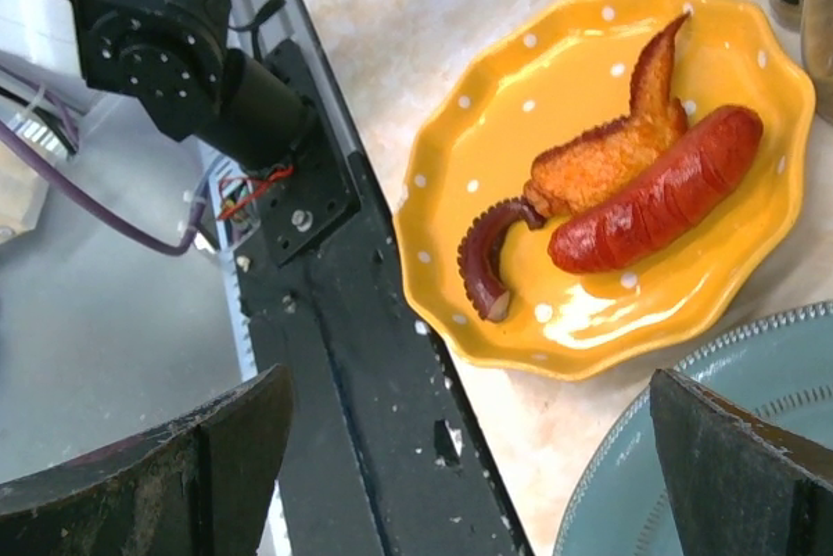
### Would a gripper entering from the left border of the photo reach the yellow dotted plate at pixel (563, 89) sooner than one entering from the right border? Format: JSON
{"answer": "no"}

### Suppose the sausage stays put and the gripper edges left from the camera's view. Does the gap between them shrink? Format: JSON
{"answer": "no"}

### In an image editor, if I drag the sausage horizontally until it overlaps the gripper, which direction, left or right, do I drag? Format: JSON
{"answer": "left"}

